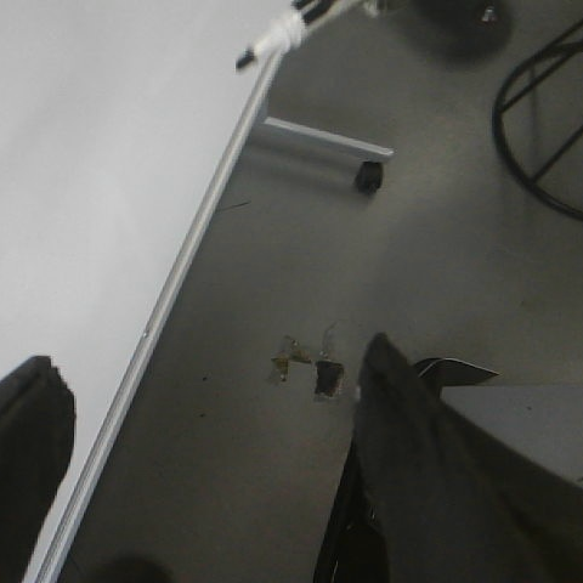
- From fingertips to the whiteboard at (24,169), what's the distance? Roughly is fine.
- 0.30m
